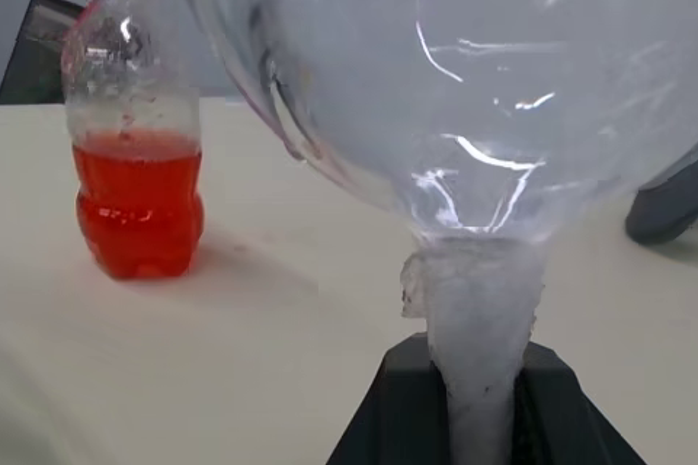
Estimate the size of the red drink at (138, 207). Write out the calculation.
Actual size ≈ 7.8 cm
Endpoints: (136, 131), (140, 276)
Size in pixels = √((140 − 136)² + (276 − 131)²) = 145 px
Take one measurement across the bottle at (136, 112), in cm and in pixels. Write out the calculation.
Actual size ≈ 6.0 cm
Endpoints: (68, 118), (198, 107)
Size in pixels = √((198 − 68)² + (118 − 107)²) = 130 px
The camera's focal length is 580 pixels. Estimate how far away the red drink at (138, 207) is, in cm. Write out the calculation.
Depth = focal length × actual size ÷ size in pixels = 580 × 7.8 ÷ 145 = 31.2 cm
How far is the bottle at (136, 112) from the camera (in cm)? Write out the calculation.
Depth = focal length × actual size ÷ size in pixels = 580 × 6.0 ÷ 130 = 26.8 cm
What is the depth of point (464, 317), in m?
0.074
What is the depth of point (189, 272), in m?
0.333
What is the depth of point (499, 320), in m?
0.074
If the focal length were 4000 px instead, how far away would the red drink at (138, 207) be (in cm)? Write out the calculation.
Depth = focal length × actual size ÷ size in pixels = 4000 × 7.8 ÷ 145 = 215.2 cm
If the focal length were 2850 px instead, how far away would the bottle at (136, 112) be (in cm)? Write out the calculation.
Depth = focal length × actual size ÷ size in pixels = 2850 × 6.0 ÷ 130 = 131.5 cm
